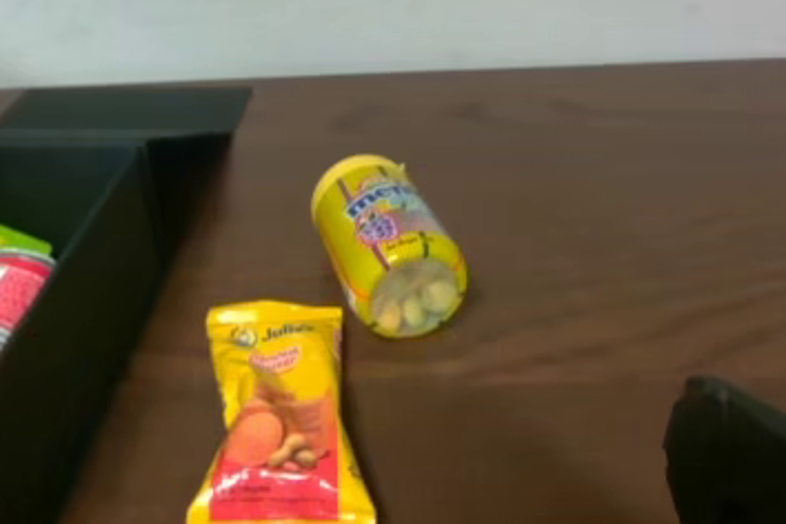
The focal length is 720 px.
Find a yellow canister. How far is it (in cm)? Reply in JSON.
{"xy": [396, 258], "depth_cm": 31.0}
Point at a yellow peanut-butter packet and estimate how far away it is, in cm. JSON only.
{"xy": [283, 498], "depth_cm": 24.9}
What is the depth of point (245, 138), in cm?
52.6
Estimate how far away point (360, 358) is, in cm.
33.2
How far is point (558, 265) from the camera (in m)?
0.383
